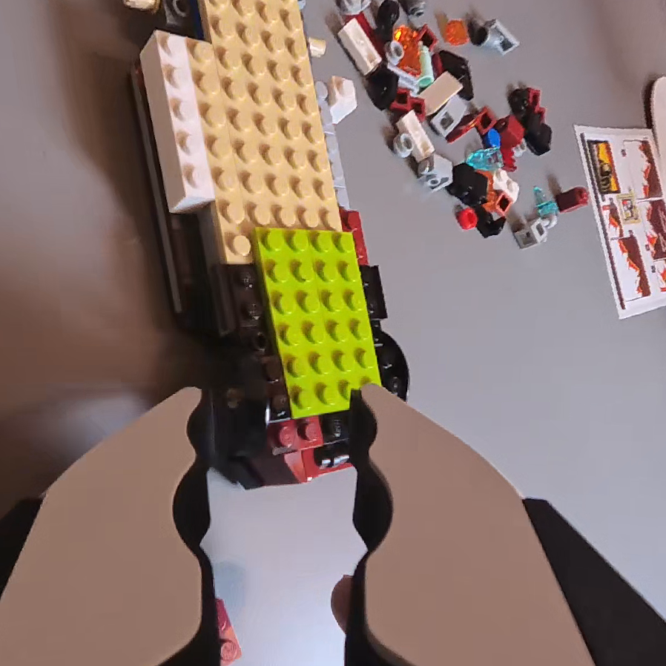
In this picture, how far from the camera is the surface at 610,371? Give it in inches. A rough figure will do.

12 inches

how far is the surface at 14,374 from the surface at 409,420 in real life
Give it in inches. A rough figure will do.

3 inches

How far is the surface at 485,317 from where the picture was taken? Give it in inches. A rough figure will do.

10 inches

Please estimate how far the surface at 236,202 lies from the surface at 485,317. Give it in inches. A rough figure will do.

5 inches

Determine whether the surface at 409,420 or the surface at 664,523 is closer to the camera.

The surface at 409,420

